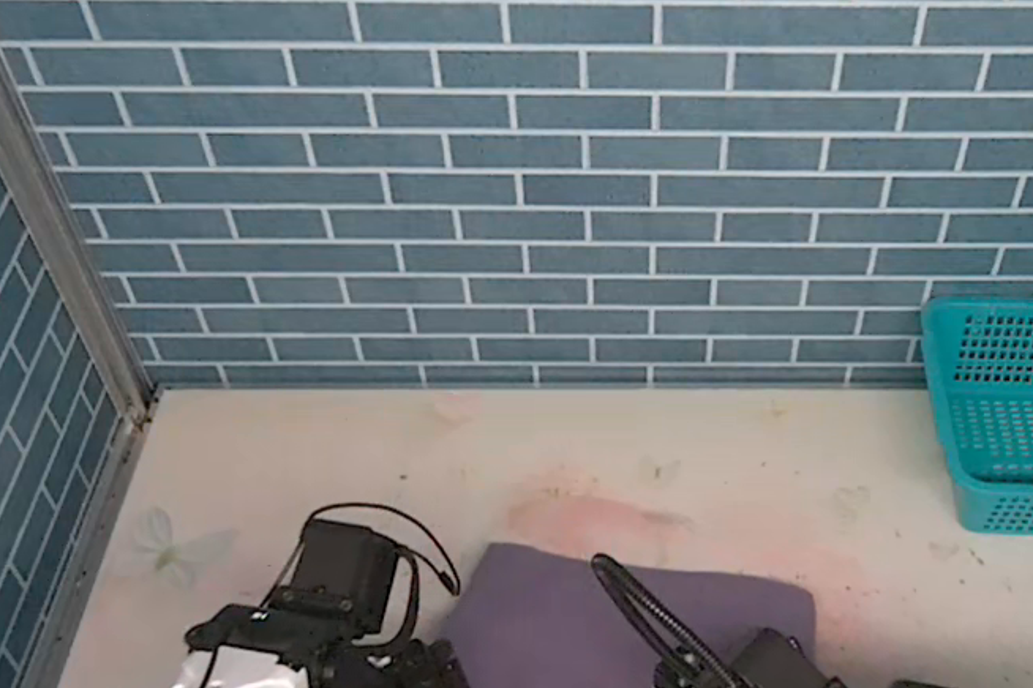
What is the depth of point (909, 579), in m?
1.09
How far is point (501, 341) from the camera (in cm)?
122.6
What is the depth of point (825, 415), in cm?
121.9
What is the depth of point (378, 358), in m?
1.24
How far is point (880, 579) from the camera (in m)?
1.09
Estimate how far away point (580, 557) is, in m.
1.10
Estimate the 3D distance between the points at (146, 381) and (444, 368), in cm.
32.5
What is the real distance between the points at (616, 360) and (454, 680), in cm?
51.8
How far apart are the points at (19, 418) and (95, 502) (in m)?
0.17
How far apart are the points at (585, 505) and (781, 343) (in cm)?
27.7
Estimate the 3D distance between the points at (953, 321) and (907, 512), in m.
0.20
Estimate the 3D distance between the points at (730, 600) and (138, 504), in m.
0.59
